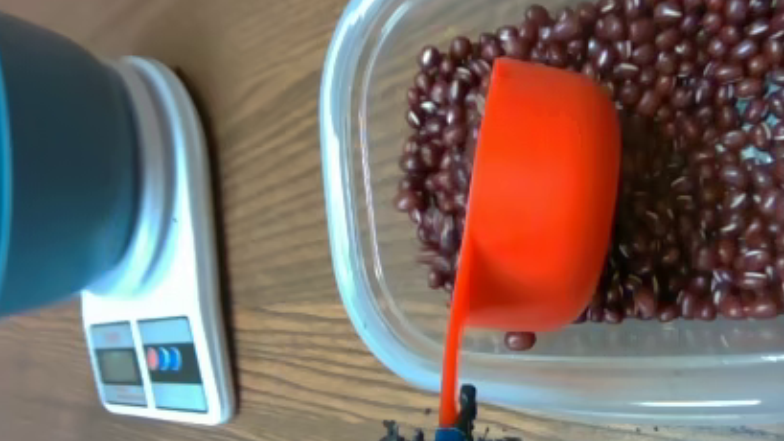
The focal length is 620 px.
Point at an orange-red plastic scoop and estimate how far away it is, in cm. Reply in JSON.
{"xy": [543, 186], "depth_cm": 13.3}
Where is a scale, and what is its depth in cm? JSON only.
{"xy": [152, 305], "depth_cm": 36.2}
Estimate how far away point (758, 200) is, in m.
0.147
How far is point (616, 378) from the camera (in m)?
0.132
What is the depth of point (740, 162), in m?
0.149
